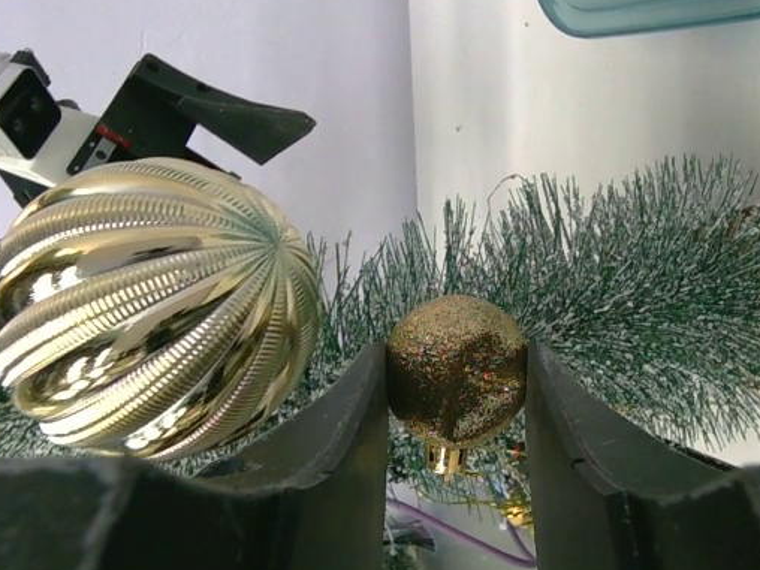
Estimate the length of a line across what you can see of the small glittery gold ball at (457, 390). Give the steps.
Physical size ≈ 3.6 cm
Edge pixels: (457, 295), (457, 446)
Apparent size = 446 − 295 = 151 px
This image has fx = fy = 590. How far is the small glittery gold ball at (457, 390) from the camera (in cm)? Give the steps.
Distance from the camera = focal length × physical size / apparent size = 590 × 3.6 / 151 = 14.1 cm
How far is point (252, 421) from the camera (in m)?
0.15
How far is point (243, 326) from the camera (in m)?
0.13
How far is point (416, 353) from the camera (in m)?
0.14
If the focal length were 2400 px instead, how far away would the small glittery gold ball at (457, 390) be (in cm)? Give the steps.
Distance from the camera = focal length × physical size / apparent size = 2400 × 3.6 / 151 = 57.2 cm
